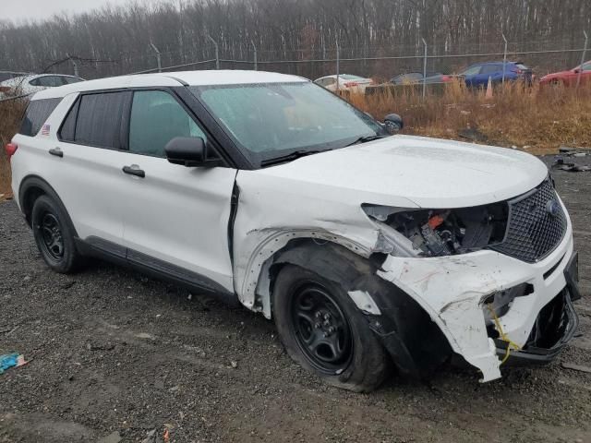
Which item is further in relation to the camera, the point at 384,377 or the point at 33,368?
the point at 33,368

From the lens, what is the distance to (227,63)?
714 inches

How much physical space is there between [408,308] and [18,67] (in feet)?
99.7

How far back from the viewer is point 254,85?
384 centimetres

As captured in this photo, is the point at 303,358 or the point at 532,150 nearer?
the point at 303,358

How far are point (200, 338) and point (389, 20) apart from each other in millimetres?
31110

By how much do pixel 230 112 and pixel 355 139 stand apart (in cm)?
93

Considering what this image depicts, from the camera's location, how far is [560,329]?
2730 millimetres

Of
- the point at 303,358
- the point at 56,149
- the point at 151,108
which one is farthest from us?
the point at 56,149

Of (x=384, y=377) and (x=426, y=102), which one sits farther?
(x=426, y=102)

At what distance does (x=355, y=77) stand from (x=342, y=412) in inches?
701

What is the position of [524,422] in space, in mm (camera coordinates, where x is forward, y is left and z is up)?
(2537, -1152, -1013)

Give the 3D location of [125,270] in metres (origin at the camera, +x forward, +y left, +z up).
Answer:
(5.02, 1.70, -0.49)

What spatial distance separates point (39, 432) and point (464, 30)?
30361 millimetres

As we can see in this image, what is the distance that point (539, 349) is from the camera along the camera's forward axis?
251cm

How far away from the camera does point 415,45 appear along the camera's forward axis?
26.9m

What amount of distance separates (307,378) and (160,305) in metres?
1.70

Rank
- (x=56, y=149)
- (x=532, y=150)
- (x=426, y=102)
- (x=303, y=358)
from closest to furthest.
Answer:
(x=303, y=358)
(x=56, y=149)
(x=532, y=150)
(x=426, y=102)

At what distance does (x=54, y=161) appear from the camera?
4523 millimetres

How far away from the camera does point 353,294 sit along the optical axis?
2.53m

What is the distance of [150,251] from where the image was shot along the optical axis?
3750 mm

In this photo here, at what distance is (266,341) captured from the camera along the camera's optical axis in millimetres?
3498

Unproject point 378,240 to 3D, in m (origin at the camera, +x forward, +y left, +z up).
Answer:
(2.43, -0.40, -0.09)
